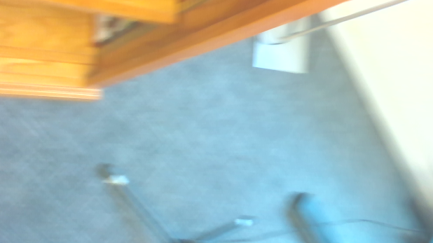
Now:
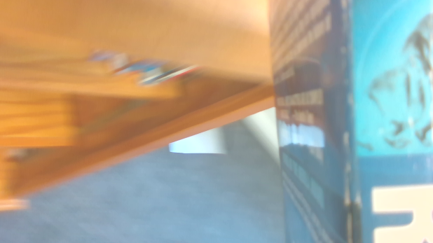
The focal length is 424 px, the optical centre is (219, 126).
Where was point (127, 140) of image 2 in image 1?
[249, 13]
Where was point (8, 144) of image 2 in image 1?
[110, 11]
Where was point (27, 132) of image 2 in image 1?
[130, 0]
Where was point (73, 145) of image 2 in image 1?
[176, 24]
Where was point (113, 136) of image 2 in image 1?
[230, 9]
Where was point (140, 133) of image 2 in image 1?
[268, 2]
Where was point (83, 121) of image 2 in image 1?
out of view
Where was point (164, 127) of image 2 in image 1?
out of view
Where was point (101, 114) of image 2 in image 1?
out of view
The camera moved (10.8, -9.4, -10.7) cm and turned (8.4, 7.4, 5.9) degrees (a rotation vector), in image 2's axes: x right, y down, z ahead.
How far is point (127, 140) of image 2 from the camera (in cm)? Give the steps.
In image 1: (249, 13)
Lens distortion: small
With the camera's turn undone = (249, 13) rotated by (-8.4, -7.4, -5.9) degrees = (186, 78)
Shift in y = 78 - 140 = -62 px
Pixels from centre = 78 - 126 = -48 px
Depth = (focal length · move down - pixels from centre · move ahead) / shift = (424 · (-9.4) - (-48) · (-10.7)) / (-62) = (-3985.6 - 513.6) / (-62) = -4499.2 / (-62) = 72.6 cm
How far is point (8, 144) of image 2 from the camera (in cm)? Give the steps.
In image 1: (110, 11)
Lens distortion: small
With the camera's turn undone = (110, 11) rotated by (-8.4, -7.4, -5.9) degrees = (45, 87)
Shift in y = 87 - 144 = -57 px
Pixels from centre = 87 - 126 = -39 px
Depth = (focal length · move down - pixels from centre · move ahead) / shift = (424 · (-9.4) - (-39) · (-10.7)) / (-57) = (-3985.6 - 417.3) / (-57) = -4402.9 / (-57) = 77.2 cm
